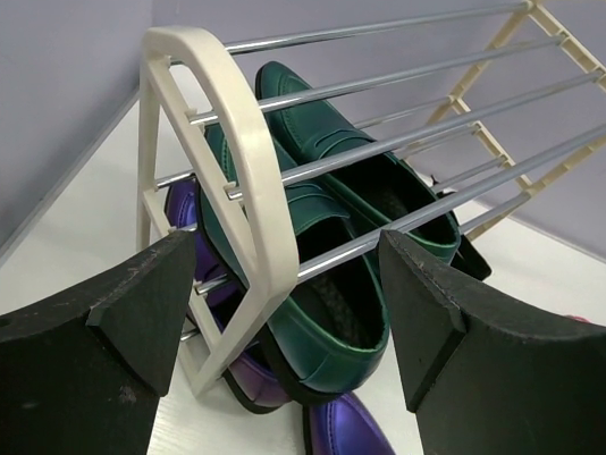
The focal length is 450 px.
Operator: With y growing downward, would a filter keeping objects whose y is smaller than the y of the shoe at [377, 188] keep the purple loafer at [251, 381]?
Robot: No
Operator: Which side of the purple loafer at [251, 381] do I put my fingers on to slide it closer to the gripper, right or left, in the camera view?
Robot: Left
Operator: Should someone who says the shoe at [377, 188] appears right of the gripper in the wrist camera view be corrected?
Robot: No
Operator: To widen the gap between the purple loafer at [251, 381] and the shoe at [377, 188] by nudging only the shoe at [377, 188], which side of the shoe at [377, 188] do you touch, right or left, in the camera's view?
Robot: Left
